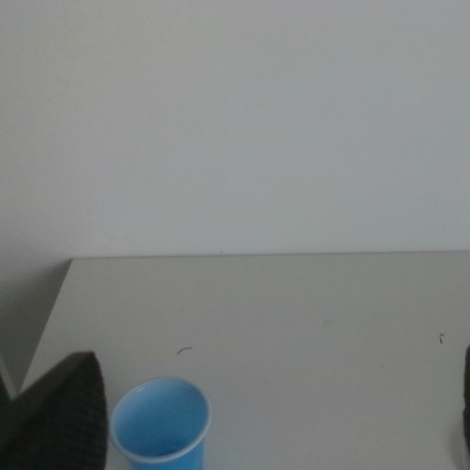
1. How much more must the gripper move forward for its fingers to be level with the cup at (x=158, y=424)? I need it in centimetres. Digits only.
27.9
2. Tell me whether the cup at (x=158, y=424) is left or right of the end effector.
left
